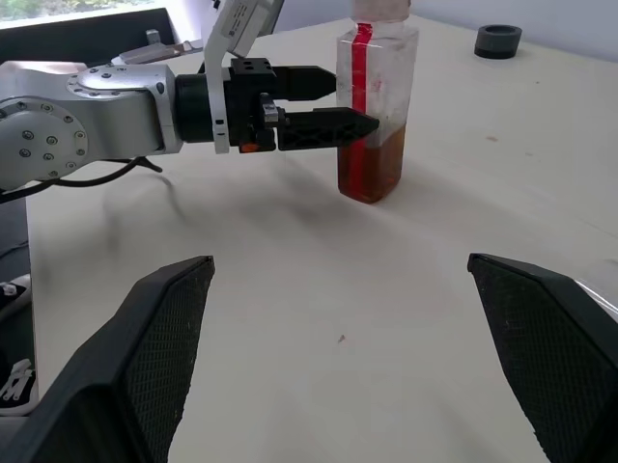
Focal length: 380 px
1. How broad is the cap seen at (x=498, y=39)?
2.4 in
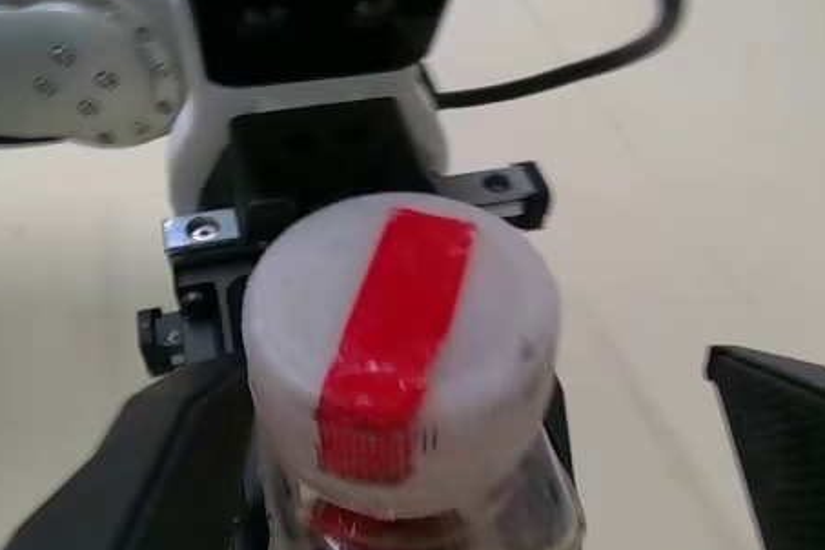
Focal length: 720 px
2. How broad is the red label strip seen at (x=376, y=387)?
0.4 in
